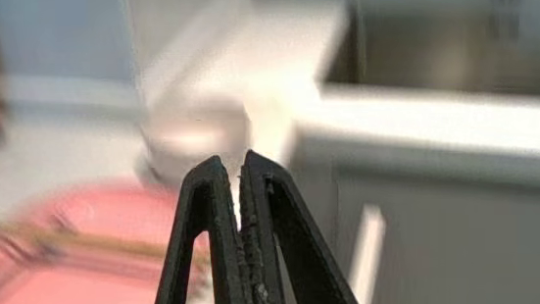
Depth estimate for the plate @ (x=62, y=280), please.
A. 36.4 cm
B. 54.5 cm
B
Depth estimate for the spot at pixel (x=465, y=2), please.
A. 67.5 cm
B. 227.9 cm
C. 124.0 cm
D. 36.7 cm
C
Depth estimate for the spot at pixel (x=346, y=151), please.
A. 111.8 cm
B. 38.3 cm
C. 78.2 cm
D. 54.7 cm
C
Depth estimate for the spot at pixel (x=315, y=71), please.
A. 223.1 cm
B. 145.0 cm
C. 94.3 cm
C
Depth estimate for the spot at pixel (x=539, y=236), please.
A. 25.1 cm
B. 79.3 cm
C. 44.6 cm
B
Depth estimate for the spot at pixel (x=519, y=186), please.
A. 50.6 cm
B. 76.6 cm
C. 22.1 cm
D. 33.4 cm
B
